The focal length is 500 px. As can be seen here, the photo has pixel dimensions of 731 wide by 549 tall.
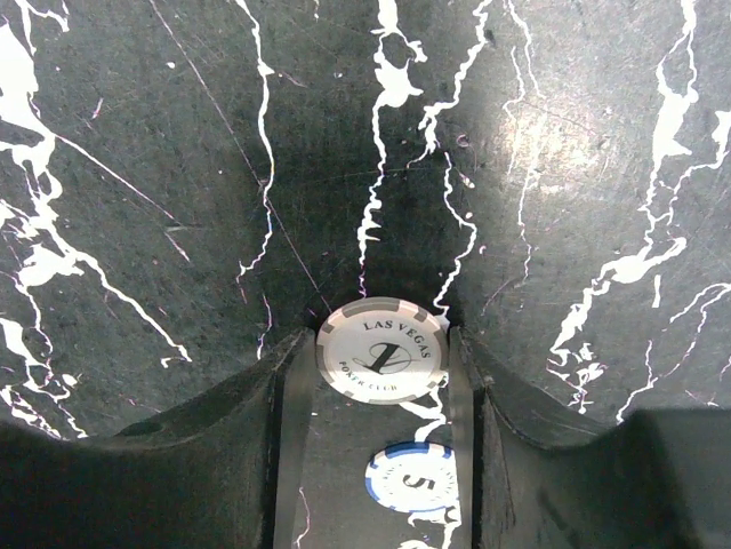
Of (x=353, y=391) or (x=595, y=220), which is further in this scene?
(x=353, y=391)

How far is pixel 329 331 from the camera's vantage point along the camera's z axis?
0.14 meters

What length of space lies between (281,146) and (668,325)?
0.399 feet

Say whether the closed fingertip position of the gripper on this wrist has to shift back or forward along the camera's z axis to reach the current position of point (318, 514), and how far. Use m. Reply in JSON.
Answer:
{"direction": "forward", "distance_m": 0.055}

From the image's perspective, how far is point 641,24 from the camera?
100 mm

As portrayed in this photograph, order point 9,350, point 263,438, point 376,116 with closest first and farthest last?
point 263,438 < point 376,116 < point 9,350

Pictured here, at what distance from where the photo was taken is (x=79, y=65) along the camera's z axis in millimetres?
115

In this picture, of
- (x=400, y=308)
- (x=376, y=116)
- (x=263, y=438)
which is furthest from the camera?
(x=400, y=308)

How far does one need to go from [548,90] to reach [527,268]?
47 millimetres

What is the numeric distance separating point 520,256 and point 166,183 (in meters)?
0.09

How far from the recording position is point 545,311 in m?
0.14

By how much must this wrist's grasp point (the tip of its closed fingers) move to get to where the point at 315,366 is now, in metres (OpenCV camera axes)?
(-0.020, 0.008, 0.001)

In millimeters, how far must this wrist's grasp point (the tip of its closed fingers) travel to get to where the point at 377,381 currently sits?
13

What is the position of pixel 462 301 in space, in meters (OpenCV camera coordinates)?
(0.028, 0.008, 0.142)

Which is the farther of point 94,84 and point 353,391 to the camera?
point 353,391

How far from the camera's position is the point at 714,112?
108 mm

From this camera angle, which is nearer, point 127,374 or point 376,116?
point 376,116

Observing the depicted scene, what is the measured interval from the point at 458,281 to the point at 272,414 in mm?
66

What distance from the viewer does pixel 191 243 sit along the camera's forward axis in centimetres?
13.8

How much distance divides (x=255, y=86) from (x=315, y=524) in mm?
175

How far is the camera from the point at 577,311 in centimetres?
14.1

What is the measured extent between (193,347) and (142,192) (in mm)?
51

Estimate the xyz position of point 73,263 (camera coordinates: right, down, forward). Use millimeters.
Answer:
(-81, -3, 144)

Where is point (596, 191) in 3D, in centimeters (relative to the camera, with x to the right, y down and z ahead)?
(5.8, -2.1, 12.0)

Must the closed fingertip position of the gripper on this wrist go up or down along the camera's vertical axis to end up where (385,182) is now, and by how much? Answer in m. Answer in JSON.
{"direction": "up", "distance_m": 0.042}

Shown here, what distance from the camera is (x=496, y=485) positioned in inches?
2.72

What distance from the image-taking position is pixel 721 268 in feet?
0.42
